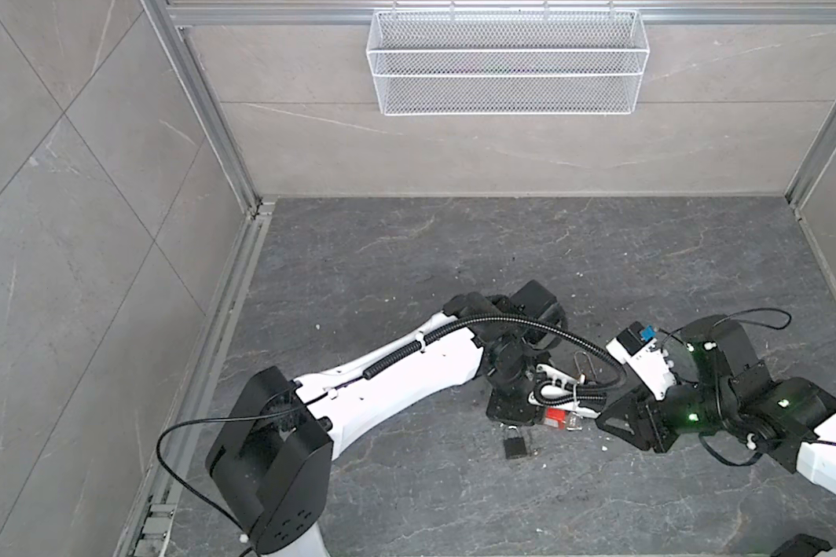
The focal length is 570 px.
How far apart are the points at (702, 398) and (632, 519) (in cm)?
27.6
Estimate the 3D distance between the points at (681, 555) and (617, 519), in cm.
9.7
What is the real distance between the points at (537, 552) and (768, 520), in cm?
33.9
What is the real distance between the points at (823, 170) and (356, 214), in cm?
98.3
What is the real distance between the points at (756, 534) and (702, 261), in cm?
50.0
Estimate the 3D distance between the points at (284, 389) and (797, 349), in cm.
88.6
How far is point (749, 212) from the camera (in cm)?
121.9
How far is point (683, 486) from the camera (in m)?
0.858
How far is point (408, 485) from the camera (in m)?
0.853
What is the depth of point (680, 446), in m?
0.895
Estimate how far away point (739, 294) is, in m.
1.085
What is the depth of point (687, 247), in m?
1.155
